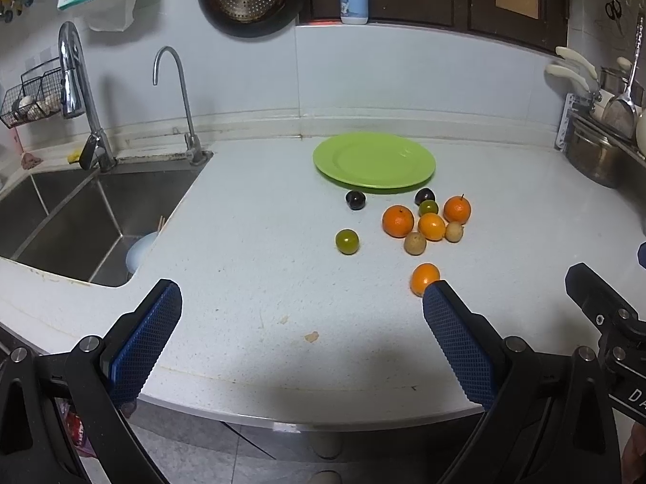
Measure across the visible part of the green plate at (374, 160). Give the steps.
Physical size ≈ 21.2 cm
Edge pixels: (312, 156), (435, 167)
Apparent size = √((435 - 312)² + (167 - 156)²) = 123 px
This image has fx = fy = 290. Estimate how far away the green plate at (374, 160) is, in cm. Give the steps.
Distance from the camera = focal length × physical size / apparent size = 290 × 21.2 / 123 = 50.0 cm
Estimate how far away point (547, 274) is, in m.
0.26
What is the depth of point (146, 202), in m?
0.61
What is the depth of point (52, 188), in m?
0.63
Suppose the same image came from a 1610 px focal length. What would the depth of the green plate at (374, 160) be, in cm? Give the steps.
Distance from the camera = focal length × physical size / apparent size = 1610 × 21.2 / 123 = 277.5 cm
